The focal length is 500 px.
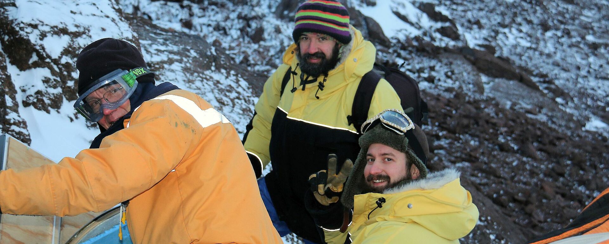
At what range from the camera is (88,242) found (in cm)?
246

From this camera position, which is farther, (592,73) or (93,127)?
(592,73)

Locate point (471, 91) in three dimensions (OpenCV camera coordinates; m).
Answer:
(3.30, -0.61, 9.86)

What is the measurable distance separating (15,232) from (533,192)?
22.3 ft

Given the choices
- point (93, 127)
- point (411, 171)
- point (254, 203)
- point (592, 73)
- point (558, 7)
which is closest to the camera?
point (254, 203)

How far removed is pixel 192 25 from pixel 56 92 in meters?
4.80

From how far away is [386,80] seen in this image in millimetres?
3584

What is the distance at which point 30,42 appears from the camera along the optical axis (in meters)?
4.36

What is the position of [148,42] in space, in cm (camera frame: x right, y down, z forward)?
(-214, -109, 680)

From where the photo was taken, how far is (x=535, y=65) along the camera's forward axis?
1146 centimetres

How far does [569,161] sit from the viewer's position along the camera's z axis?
329 inches

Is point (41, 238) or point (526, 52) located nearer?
point (41, 238)

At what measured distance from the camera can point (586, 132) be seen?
9438 mm

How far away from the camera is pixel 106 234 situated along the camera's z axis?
254cm

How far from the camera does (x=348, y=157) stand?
3.36 m

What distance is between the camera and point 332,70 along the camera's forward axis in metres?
3.56

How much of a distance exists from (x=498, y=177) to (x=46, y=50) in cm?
621

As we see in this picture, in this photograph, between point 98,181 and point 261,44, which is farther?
point 261,44

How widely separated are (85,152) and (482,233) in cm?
534

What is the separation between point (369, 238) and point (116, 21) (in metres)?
4.28

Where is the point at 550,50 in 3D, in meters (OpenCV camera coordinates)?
(6.02, -1.75, 12.19)

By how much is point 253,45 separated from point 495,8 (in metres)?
7.53

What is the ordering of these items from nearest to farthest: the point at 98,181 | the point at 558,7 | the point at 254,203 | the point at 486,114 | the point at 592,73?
the point at 98,181
the point at 254,203
the point at 486,114
the point at 592,73
the point at 558,7
